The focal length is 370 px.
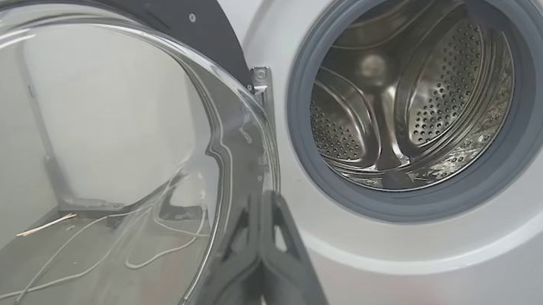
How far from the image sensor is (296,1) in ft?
1.51

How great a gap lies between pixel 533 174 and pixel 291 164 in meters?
0.33

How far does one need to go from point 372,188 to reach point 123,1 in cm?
40.9

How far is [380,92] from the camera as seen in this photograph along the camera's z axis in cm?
85.4

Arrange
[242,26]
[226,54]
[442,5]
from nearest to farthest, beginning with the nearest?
[226,54] < [242,26] < [442,5]

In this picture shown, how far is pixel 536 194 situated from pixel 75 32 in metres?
0.57

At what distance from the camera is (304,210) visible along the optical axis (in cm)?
55.1

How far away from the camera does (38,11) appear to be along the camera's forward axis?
0.771ft

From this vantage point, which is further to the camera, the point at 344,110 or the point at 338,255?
the point at 344,110

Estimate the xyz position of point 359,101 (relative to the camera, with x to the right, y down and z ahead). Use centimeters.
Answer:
(20.0, -11.6, 86.2)

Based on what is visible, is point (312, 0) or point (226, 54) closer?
point (226, 54)

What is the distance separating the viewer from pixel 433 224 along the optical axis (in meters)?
0.54

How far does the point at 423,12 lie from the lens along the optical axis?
30.23 inches

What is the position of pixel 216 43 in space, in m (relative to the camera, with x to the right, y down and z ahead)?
(-0.054, -0.107, 0.376)

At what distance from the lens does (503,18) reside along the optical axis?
17.69 inches

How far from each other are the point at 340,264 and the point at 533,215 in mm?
284

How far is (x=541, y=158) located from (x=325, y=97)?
18.37 inches

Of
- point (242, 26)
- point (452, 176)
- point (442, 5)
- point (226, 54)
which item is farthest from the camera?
point (442, 5)

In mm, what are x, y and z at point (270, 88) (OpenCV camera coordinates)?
(-2, -83, 496)

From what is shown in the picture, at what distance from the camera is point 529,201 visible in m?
0.51

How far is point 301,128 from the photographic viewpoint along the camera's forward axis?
51.2 cm

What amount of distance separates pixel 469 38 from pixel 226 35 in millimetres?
600

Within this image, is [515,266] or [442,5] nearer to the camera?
[515,266]
